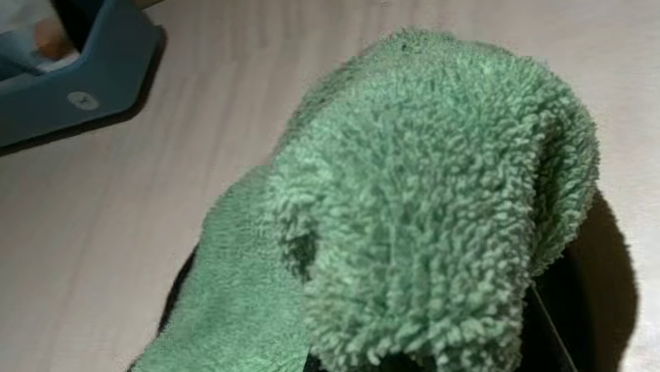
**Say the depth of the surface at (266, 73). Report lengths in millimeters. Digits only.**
280

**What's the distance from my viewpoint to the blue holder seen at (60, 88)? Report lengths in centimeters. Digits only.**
29.6

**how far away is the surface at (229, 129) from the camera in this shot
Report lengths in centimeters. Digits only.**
27.1

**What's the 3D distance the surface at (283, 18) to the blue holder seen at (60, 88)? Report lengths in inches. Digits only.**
4.1

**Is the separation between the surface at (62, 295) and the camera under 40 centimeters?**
Yes.

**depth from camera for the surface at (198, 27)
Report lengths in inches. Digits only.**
12.9

